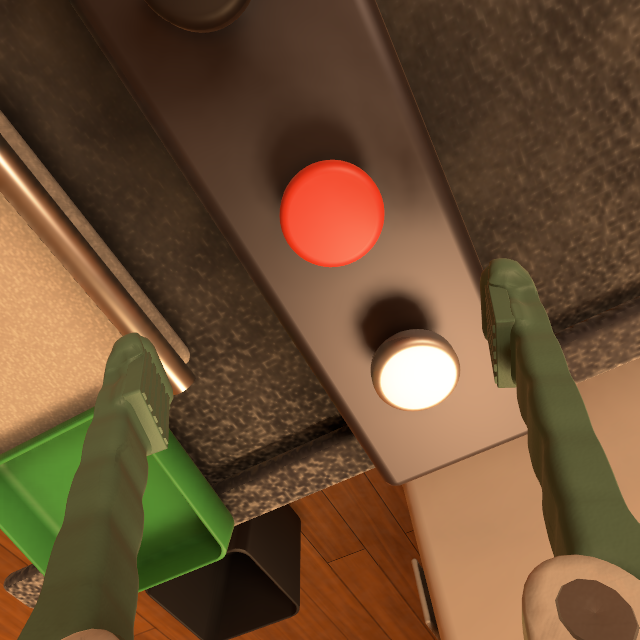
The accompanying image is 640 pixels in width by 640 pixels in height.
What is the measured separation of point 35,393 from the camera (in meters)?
0.278

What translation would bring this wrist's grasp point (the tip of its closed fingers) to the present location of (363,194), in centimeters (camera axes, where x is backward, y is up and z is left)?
(-0.3, 5.5, -1.8)

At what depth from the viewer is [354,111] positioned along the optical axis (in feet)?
0.636

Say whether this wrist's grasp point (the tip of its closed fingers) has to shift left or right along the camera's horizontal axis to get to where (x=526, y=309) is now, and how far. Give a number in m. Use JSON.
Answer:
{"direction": "right", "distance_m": 0.064}

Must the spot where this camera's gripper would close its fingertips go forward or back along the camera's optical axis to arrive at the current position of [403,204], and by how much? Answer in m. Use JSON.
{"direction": "forward", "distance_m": 0.035}

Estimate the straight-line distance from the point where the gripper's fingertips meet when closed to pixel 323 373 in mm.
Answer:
81

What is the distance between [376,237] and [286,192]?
4.2 cm

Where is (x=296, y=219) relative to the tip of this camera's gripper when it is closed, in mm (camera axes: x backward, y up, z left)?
(-7, 46, 9)

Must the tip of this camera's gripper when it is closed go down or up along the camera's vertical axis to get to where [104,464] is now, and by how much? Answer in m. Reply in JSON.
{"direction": "down", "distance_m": 0.032}

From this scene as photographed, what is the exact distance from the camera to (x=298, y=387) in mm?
299

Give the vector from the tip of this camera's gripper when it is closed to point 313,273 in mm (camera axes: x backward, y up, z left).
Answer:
(-50, 28, 3)

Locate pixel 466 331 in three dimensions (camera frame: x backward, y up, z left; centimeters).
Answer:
(-24.4, -0.6, -8.0)

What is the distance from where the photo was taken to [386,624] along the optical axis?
1.642 metres

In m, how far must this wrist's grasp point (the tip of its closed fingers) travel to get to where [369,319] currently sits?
0.068

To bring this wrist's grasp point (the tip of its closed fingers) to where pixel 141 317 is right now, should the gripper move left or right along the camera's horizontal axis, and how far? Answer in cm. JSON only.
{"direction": "left", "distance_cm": 9.2}

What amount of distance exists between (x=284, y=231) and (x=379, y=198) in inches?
1.62

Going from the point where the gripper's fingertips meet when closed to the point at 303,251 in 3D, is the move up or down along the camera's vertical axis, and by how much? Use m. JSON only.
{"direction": "up", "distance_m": 0.034}

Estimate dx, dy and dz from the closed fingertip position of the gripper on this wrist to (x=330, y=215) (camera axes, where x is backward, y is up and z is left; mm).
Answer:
(-7, 48, -5)

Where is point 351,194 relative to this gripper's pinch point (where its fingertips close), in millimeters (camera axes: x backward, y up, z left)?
(-3, 55, -13)

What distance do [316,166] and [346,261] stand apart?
0.041 meters
